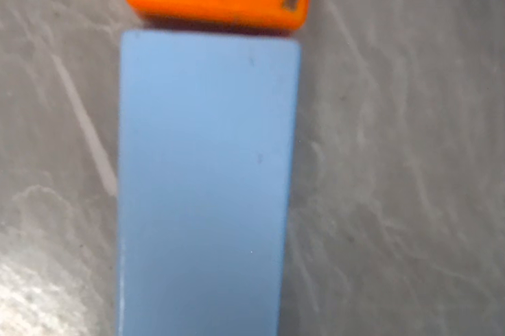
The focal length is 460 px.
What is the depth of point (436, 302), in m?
0.096
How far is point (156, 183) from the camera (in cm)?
7.6
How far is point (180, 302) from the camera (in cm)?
7.9
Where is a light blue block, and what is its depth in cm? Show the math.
Location: (206, 134)
Opposite edges: (118, 216), (286, 224)
Apparent span = √((286 − 118)² + (224 − 216)²) = 168 px
Real span ≈ 2.8 cm
Distance = focal length × real span / apparent span = 460 × 2.8 / 168 = 7.7 cm
